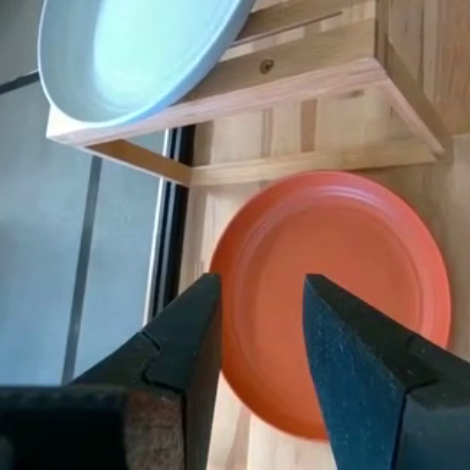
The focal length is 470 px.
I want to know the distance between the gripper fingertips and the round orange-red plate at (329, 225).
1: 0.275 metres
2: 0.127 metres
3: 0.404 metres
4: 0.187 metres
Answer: 1
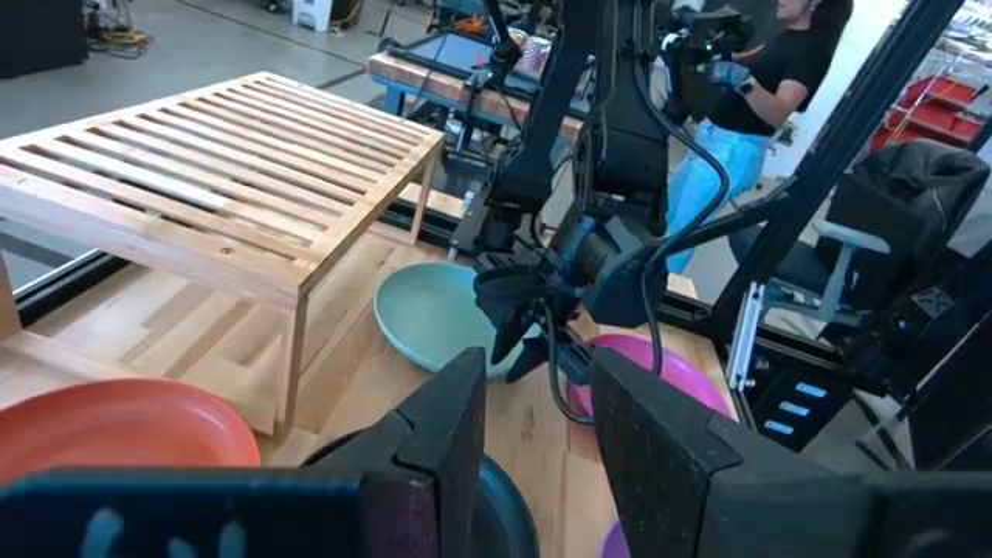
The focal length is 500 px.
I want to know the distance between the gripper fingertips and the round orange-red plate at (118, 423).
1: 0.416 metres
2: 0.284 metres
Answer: 1
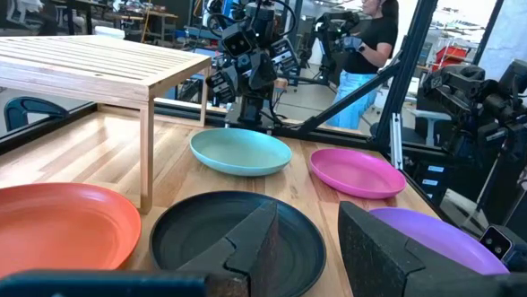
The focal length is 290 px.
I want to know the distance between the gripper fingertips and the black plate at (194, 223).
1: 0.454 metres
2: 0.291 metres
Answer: 2
